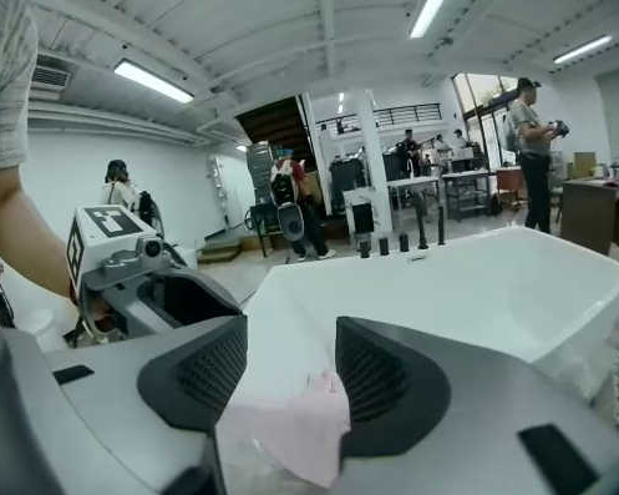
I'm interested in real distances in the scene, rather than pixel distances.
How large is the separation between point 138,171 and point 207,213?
6.220 ft

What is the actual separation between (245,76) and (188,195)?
8.506 feet

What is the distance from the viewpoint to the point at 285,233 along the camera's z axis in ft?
7.88

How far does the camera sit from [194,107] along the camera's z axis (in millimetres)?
2397

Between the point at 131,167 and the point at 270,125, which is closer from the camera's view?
the point at 131,167

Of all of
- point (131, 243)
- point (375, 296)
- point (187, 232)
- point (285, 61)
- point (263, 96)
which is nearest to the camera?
point (131, 243)

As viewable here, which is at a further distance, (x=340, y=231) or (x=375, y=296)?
(x=340, y=231)

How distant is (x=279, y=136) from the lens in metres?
3.74

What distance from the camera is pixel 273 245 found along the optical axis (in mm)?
3443

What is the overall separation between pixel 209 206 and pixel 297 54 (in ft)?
11.98

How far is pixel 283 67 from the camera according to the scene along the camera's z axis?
6.977ft

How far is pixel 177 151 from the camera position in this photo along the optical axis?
299.3 centimetres

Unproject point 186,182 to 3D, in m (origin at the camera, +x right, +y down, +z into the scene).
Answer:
(-2.598, -1.332, 3.306)

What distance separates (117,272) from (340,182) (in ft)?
11.31

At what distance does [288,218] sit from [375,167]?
5.676 ft

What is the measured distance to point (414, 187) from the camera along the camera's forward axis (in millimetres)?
2783

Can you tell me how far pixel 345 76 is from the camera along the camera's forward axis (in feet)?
7.75

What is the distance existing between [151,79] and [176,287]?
2.47 metres

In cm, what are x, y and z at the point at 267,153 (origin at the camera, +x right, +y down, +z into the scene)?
(-78.0, -175.4, 319.1)

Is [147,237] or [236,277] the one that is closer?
[147,237]

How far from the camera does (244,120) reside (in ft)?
10.59

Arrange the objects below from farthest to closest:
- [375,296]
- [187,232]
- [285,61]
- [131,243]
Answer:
[187,232]
[285,61]
[375,296]
[131,243]

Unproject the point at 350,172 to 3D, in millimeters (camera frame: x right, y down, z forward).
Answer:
(760, -1326, 3191)
